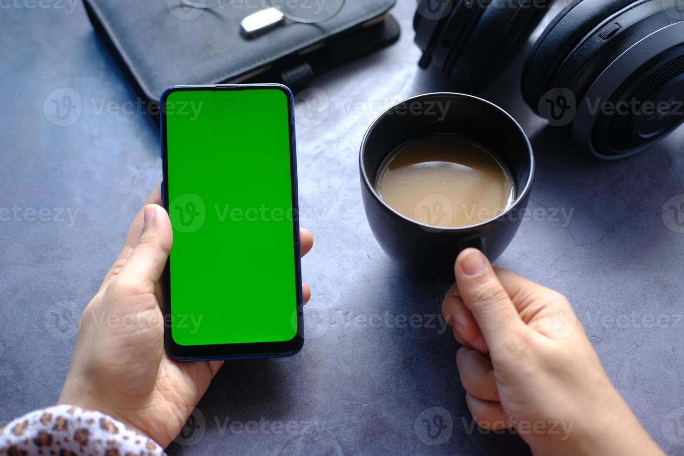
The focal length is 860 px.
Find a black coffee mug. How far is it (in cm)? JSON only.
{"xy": [442, 121], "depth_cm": 49.2}
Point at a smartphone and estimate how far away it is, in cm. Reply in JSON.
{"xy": [230, 221], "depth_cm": 48.9}
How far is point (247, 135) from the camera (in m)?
0.487
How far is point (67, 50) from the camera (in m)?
0.615
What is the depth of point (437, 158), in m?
0.499
